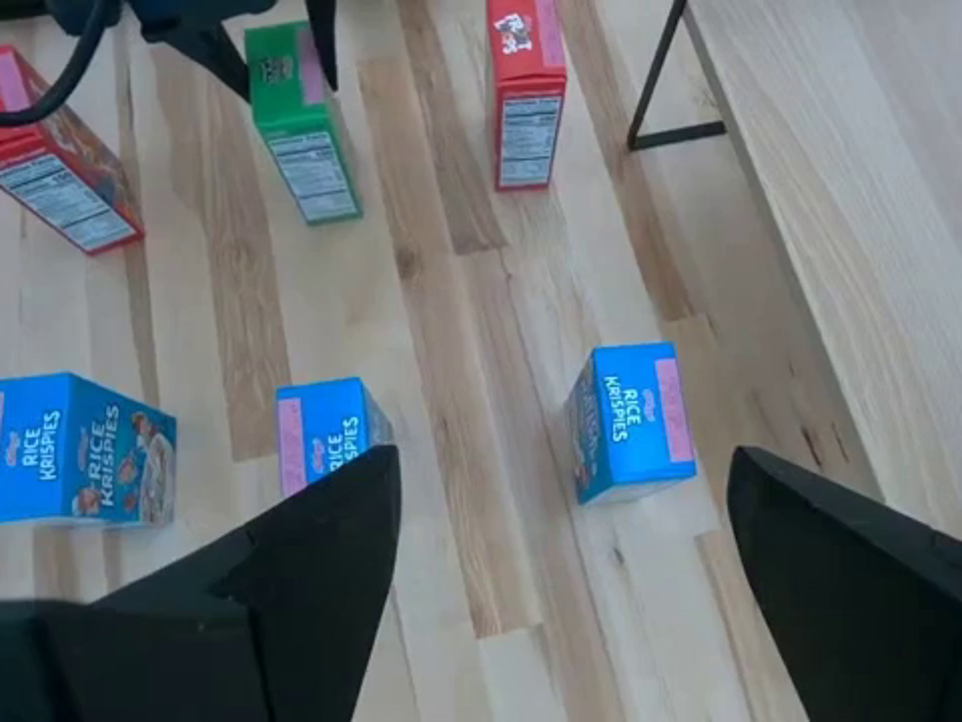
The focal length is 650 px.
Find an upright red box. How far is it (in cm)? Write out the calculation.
Position in the image: (526, 73)
Endpoints: (494, 95), (565, 92)
Apparent span = √((565 - 494)² + (95 - 92)²) = 71 px
Real span ≈ 4.3 cm
Distance = focal length · real span / apparent span = 650 · 4.3 / 71 = 39.4 cm
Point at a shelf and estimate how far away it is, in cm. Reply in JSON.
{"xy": [942, 221], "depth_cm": 33.8}
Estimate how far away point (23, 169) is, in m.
0.380
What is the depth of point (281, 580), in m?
0.063
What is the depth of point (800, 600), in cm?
8.4
